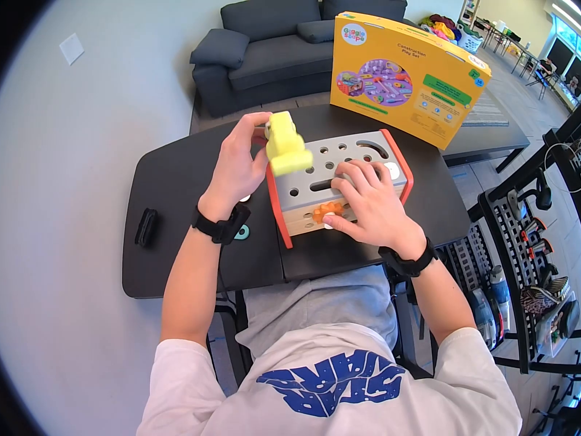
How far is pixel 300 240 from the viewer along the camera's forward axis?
0.478 m

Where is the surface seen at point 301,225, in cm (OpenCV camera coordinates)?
(1.9, 1.4, 39.9)

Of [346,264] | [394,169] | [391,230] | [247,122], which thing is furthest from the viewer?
[346,264]

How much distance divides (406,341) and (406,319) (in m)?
0.074

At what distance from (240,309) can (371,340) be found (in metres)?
0.395

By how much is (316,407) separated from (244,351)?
0.433m

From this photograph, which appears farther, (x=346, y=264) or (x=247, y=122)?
(x=346, y=264)

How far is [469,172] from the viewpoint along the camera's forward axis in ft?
4.031

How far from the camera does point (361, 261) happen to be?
488 millimetres

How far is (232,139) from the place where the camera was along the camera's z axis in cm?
27.6

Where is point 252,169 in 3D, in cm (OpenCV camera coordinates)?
(-5.2, -6.5, 29.3)

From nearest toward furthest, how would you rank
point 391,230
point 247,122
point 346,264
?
point 247,122 < point 391,230 < point 346,264

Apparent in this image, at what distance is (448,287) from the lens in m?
0.279

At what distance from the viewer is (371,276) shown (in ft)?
1.631

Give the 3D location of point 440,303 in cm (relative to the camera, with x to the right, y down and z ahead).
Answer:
(23.9, 13.9, 28.1)

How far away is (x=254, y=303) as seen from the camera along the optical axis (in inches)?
20.67

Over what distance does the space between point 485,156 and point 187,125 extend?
7.120 feet

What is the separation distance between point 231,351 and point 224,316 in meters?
0.113

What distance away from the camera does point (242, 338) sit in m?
0.476

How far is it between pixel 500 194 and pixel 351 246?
0.772 metres

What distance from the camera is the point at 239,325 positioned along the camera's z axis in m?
0.609

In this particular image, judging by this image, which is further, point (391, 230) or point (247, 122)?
point (391, 230)
